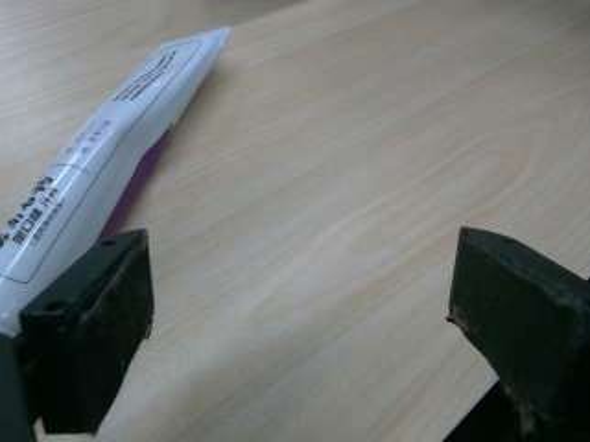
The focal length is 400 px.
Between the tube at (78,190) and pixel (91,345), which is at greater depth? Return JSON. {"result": "tube at (78,190)"}
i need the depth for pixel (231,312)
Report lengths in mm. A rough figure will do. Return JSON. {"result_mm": 143}
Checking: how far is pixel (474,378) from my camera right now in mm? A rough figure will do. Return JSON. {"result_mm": 140}
